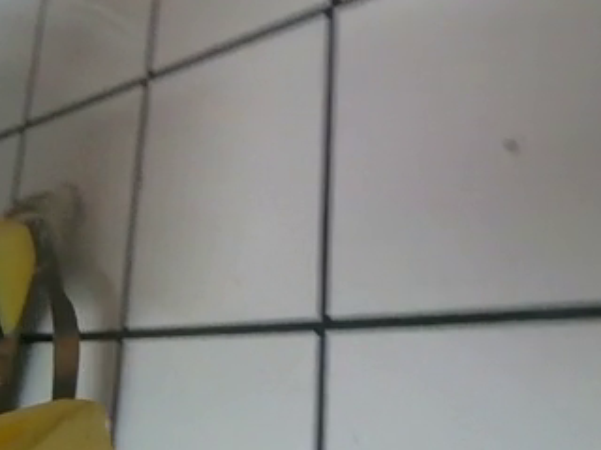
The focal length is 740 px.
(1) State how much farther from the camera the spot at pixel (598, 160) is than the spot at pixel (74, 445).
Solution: 7.0 cm.
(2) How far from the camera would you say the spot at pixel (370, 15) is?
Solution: 22.1 cm.
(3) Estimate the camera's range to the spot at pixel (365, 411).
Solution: 19.9 cm.
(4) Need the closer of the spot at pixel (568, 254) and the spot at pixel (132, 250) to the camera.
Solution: The spot at pixel (568, 254).
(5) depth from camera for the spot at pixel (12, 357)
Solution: 33.1 cm.
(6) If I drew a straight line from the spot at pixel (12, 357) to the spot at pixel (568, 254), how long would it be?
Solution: 25.0 cm.
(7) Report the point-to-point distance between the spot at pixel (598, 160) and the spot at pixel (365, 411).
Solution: 8.9 cm.
